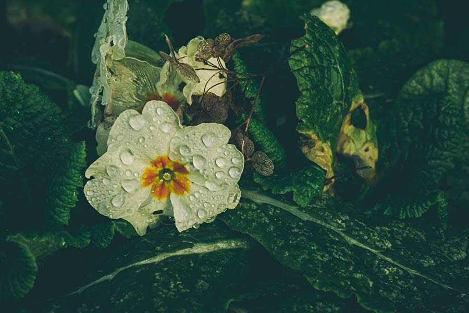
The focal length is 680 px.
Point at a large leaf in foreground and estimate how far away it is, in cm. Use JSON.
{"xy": [326, 97], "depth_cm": 17.1}
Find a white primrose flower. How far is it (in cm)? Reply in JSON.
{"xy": [165, 170], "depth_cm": 15.7}
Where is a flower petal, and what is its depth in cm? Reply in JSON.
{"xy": [208, 155], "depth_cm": 15.1}
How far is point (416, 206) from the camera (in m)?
0.17
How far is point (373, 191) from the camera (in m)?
0.19
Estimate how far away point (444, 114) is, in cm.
18.4
